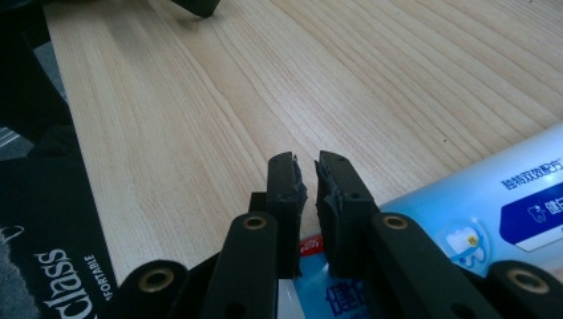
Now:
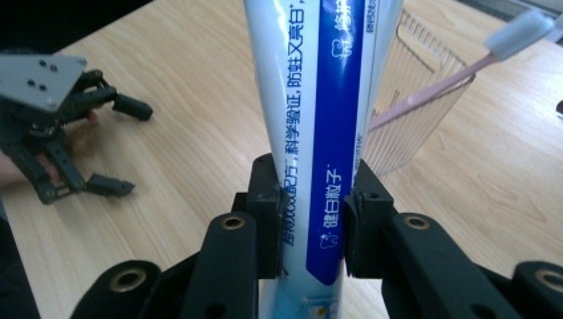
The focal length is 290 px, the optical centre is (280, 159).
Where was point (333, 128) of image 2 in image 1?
moved
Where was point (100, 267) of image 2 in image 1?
[166, 102]
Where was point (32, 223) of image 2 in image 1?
[81, 50]
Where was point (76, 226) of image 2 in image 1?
[136, 53]
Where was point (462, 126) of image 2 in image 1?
out of view
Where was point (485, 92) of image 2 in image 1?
out of view
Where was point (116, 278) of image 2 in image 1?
on the gripper
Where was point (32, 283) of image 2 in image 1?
[77, 116]
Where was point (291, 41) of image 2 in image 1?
out of view
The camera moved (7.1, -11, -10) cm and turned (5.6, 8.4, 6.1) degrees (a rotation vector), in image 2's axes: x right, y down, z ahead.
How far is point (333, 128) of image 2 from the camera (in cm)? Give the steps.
Match in image 1: it moved, so can't triangulate
Depth ≈ 7.1 cm
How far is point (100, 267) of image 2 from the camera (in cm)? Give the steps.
Match in image 1: (166, 102)
Lens distortion: small
Without the rotation = (166, 102) rotated by (-5.6, -8.4, -6.1) degrees = (111, 143)
Shift in y = 143 − 267 = -124 px
Pixels from centre = 143 − 159 = -16 px
Depth = (focal length × move down − pixels from centre × move ahead) / shift = (290 × (-11) − (-16) × (-10)) / (-124) = (-3190 − 160) / (-124) = -3350 / (-124) = 27.0 cm
